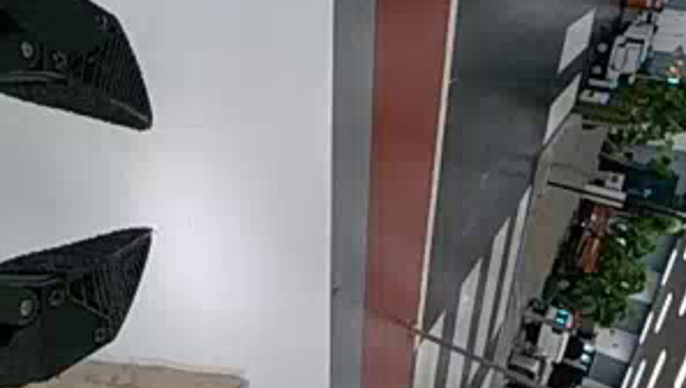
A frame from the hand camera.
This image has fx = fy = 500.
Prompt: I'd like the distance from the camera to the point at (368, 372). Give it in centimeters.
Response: 318.6 centimeters

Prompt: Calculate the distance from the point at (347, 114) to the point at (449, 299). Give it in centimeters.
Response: 284.5 centimeters

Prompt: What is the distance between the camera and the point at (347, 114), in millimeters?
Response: 2105 millimeters

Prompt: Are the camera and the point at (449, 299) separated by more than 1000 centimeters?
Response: no

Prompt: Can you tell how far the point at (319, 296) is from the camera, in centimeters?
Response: 56.9 centimeters

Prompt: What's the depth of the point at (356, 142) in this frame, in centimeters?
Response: 223.8 centimeters

